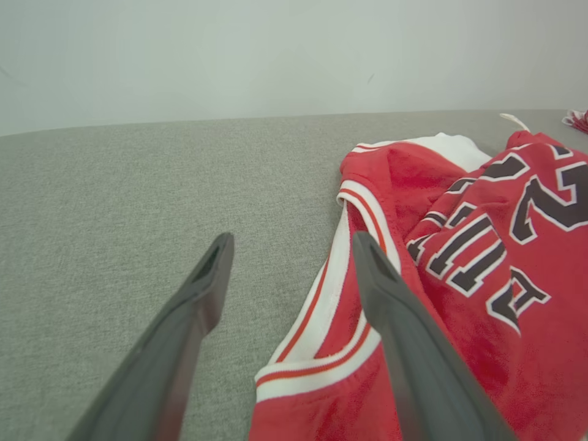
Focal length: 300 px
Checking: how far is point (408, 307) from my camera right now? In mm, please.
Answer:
74 mm
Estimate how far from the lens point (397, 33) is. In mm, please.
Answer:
500 mm
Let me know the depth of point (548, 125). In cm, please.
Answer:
41 cm
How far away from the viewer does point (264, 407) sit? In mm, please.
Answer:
123 mm
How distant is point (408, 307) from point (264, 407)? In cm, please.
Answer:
8 cm
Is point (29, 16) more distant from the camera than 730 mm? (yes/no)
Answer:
No
